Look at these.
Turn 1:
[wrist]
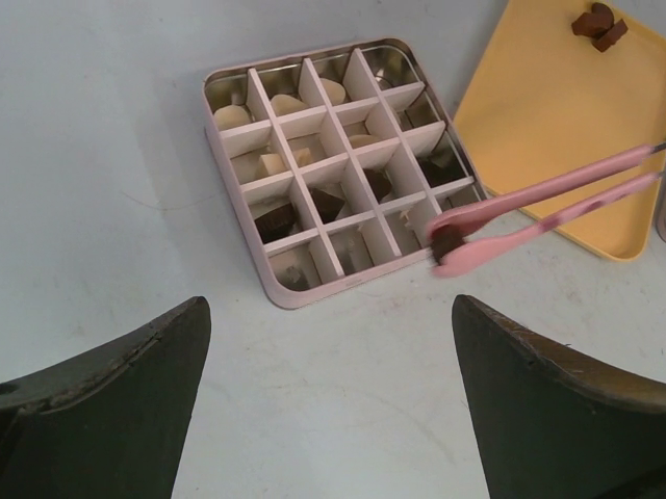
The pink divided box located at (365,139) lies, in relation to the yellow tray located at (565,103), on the left side of it in the image.
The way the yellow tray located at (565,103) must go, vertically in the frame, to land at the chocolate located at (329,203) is down.
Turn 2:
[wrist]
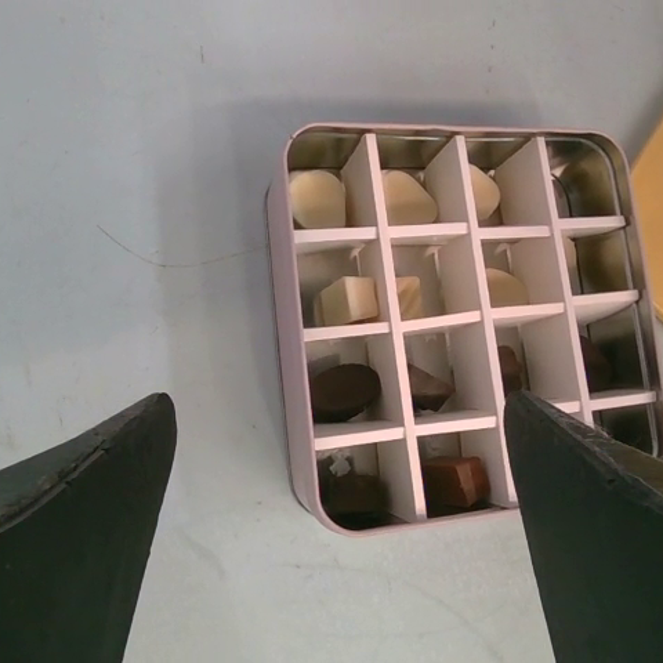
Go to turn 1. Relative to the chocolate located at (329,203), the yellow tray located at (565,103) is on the right in the image.
